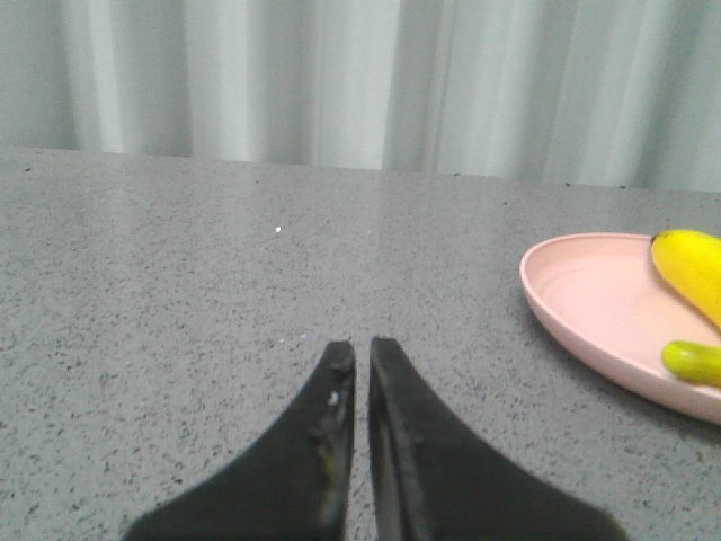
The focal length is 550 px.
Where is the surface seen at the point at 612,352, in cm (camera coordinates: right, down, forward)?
(11.5, 4.8, 25.6)

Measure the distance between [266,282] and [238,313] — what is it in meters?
0.046

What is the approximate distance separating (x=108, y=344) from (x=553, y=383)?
22.5 centimetres

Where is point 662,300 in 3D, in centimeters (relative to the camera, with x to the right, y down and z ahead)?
(19.8, 3.4, 36.8)

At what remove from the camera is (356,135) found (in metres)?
0.639

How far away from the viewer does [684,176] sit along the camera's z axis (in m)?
0.654

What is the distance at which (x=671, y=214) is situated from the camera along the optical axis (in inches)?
22.77

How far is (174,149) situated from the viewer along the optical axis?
65.8 cm

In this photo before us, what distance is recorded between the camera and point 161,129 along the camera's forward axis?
644mm

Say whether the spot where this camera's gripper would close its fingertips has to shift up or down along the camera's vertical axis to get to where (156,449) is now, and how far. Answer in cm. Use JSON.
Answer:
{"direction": "down", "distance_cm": 4.5}

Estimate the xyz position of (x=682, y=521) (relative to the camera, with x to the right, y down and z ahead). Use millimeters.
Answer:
(118, 100, 206)

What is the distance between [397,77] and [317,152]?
0.132m

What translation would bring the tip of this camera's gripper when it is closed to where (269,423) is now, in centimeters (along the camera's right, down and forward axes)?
(-3.9, 4.2, 12.1)

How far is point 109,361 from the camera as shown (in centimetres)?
27.0

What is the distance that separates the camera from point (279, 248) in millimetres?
417

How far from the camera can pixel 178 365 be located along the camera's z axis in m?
0.271

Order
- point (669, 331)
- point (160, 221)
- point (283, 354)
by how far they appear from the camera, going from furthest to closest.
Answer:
point (160, 221) > point (669, 331) > point (283, 354)

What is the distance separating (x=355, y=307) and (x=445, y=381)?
84 millimetres

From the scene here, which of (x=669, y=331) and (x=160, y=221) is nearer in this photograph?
(x=669, y=331)

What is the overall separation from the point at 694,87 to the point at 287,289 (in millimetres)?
529

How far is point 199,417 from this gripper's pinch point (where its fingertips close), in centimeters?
14.4

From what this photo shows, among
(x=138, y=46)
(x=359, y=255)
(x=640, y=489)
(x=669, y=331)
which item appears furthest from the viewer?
(x=138, y=46)

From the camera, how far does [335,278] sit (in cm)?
37.5

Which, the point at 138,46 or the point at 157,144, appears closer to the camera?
the point at 138,46

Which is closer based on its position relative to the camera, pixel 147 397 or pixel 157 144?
pixel 147 397

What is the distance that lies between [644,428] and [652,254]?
0.175 m

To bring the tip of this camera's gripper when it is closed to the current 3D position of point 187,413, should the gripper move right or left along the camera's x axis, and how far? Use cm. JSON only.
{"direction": "left", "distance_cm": 7.4}
